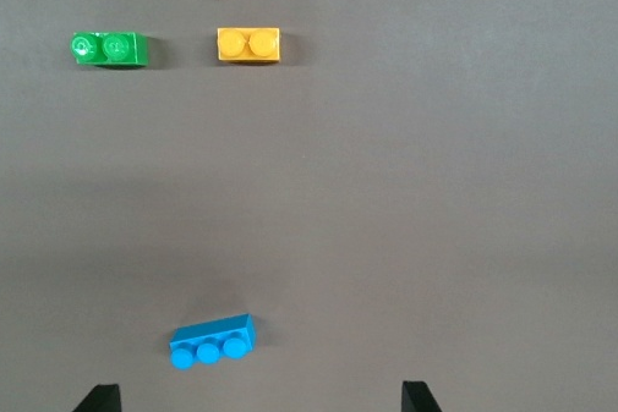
jaws-to-yellow block at pixel x=250, y=45 translation (metres; count right and down and forward as positive)	(-0.034, -0.200, 0.327)
the green two-stud brick at pixel x=108, y=48 distance from fingertips (metres)	0.421
remaining stroke from fingertips to the blue three-stud brick at pixel x=213, y=341 (metres)	0.391
lateral gap from the jaws to the blue three-stud brick at pixel x=213, y=341 (metres; use signs: + is right)	-0.086
